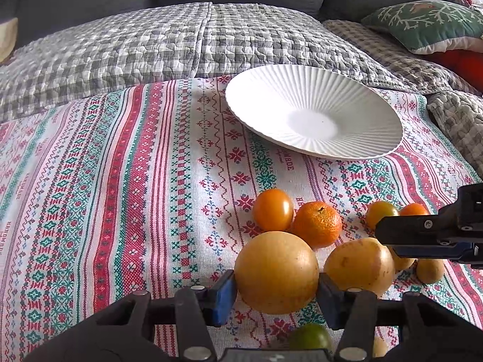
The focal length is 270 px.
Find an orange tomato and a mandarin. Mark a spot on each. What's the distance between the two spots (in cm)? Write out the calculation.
Orange tomato: at (272, 209), depth: about 20.4 cm
Mandarin: at (317, 223), depth: about 19.8 cm
Gap in the image plane: about 3.6 cm
Depth gap = 20.4 - 19.8 = 0.6 cm
Total distance = sqrt(gap in the image plane^2 + depth gap^2) = sqrt(3.6^2 + 0.6^2) = 3.6 cm
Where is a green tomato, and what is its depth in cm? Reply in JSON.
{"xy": [310, 337], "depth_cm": 14.9}
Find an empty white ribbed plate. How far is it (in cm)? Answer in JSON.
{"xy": [314, 110], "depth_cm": 33.5}
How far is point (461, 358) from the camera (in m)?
0.048
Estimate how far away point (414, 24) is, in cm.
43.5
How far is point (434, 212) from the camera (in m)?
0.259
